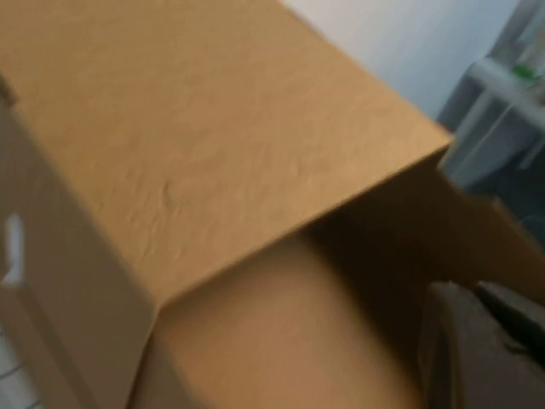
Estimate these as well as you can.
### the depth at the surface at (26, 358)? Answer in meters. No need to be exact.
0.46m.

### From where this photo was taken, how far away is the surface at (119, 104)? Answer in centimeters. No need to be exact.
About 32cm from the camera.

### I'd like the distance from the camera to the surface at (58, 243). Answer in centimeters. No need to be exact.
The depth is 30cm.

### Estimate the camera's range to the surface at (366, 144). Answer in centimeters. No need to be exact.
Depth: 36cm.

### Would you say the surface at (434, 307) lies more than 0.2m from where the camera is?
Nope.

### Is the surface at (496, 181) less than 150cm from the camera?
Nope.

